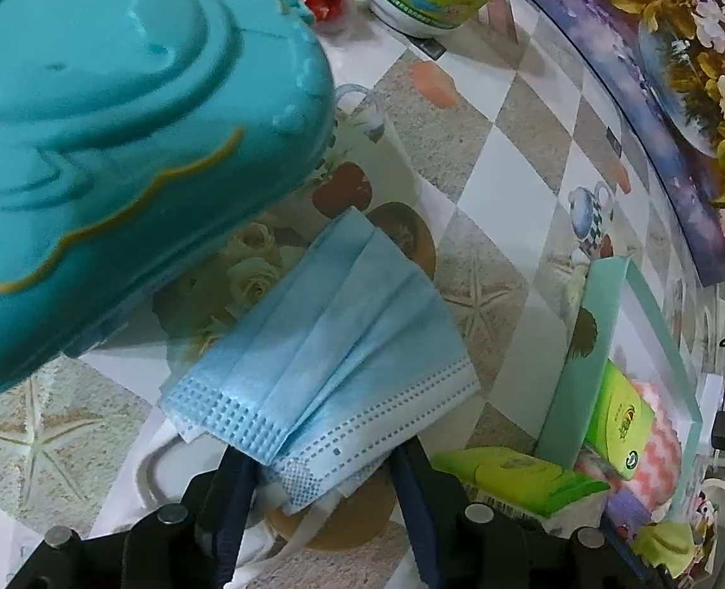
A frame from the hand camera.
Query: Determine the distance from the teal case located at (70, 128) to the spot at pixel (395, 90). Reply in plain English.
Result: Around 16.3 cm, point to point.
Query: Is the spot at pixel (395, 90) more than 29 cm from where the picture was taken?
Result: nope
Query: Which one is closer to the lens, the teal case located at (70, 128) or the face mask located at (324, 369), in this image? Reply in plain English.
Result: Looks like the teal case.
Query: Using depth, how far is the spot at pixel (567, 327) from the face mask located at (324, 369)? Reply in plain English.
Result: approx 16.8 cm
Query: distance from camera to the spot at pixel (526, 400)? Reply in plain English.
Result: Approximately 18.6 cm.
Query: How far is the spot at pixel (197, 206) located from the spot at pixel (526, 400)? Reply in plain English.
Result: Around 19.0 cm, point to point.
